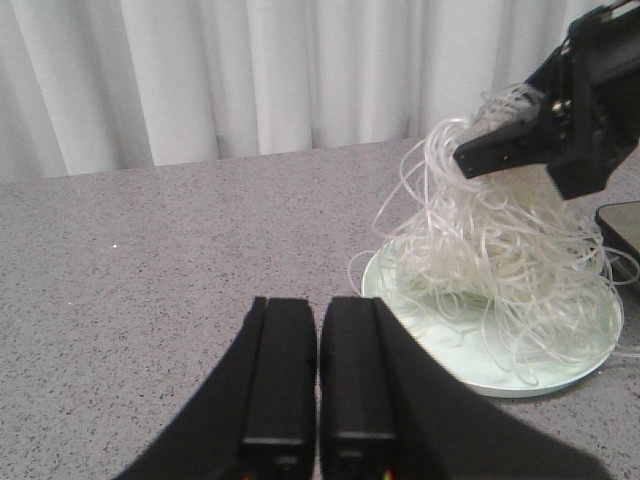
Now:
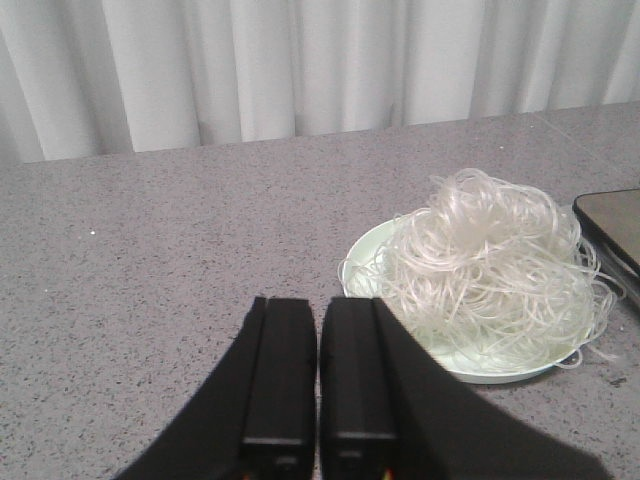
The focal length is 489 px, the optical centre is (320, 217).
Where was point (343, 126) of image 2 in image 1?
[360, 138]
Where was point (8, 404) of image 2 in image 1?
[34, 416]
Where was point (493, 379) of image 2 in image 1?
[516, 393]
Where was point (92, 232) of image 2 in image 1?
[114, 245]
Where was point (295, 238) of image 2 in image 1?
[314, 250]
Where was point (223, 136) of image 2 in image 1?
[241, 150]
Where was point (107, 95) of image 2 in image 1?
[128, 111]
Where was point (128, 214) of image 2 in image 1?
[149, 227]
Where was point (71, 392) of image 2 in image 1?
[95, 405]
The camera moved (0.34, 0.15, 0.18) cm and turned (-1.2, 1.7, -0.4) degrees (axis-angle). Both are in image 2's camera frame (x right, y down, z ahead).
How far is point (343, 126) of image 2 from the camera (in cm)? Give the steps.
Same point in image 1: (360, 138)
Lens distortion: small
Without the rotation = (360, 138) rotated by (1.2, -1.7, 0.4) degrees = (346, 128)
Parallax in x = 346 − 343 = 3 px, too small to triangulate
Depth ≈ 67.6 cm
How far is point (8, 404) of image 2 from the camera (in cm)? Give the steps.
Same point in image 1: (34, 416)
Lens distortion: small
Without the rotation = (34, 416) rotated by (1.2, -1.7, 0.4) degrees = (15, 406)
Parallax in x = 15 − 8 = 7 px, too small to triangulate
Depth ≈ 32.0 cm
